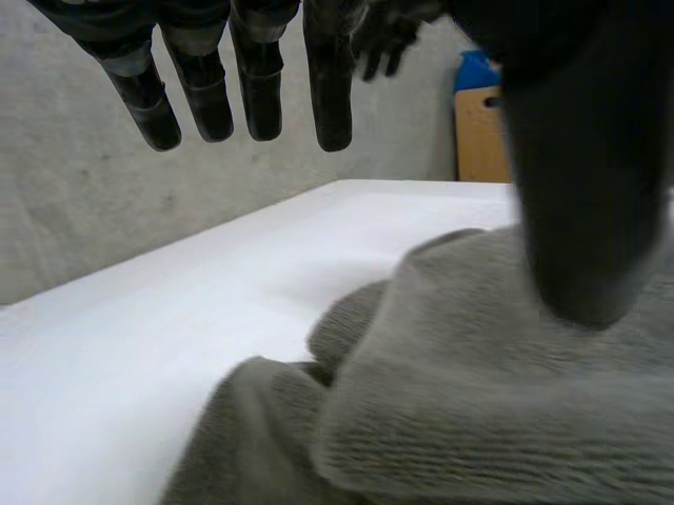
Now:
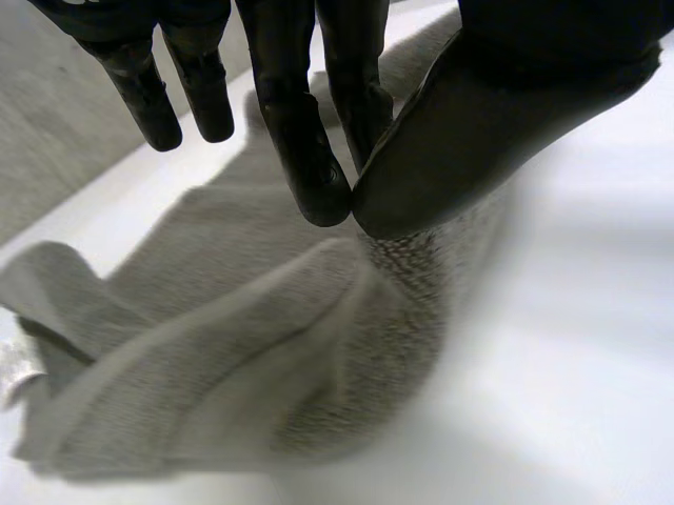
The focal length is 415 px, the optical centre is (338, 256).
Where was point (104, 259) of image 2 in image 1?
[10, 399]
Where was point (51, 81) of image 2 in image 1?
[69, 182]
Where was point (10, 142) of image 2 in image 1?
[1, 229]
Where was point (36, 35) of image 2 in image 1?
[73, 141]
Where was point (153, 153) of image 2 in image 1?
[141, 269]
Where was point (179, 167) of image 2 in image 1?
[152, 300]
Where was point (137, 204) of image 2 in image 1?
[88, 332]
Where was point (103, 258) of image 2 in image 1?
[10, 397]
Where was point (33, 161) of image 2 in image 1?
[17, 251]
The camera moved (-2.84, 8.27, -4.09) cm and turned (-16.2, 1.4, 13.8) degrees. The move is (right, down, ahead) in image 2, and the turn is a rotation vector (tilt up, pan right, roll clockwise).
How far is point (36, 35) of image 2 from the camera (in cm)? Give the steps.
Same point in image 1: (73, 141)
Lens distortion: small
Without the rotation = (73, 141) rotated by (16.2, -1.4, -13.8) degrees = (-8, 79)
Disparity in x = -8 - 36 = -44 px
Pixels from centre = -8 - 338 = -346 px
Depth = (focal length * move right - pixels from centre * move ahead) / disparity = (415 * (-2.84) - (-346) * (-4.09)) / (-44) = (-1178.6 - 1415.14) / (-44) = -2593.74 / (-44) = 58.9 cm
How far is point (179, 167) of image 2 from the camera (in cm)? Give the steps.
Same point in image 1: (152, 300)
Lens distortion: small
Without the rotation = (152, 300) rotated by (16.2, -1.4, -13.8) degrees = (143, 228)
Disparity in y = 228 - 167 = 61 px
Pixels from centre = 228 - 256 = -28 px
Depth = (focal length * move down - pixels from centre * move ahead) / disparity = (415 * 8.27 - (-28) * (-4.09)) / 61 = (3432.05 - 114.52) / 61 = 3317.53 / 61 = 54.4 cm
